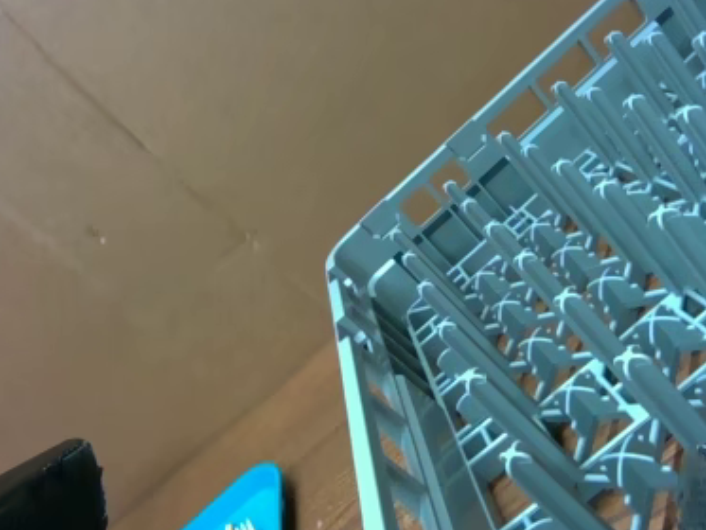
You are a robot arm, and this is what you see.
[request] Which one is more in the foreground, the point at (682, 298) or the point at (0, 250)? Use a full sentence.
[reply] Weighing the point at (682, 298) against the point at (0, 250) for camera distance, the nearer is the point at (682, 298).
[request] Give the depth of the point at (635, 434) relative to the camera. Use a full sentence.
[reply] In this image, the depth of the point at (635, 434) is roughly 26.8 cm.
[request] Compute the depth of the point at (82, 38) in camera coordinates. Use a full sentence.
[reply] The range from the camera to the point at (82, 38) is 54.5 cm.
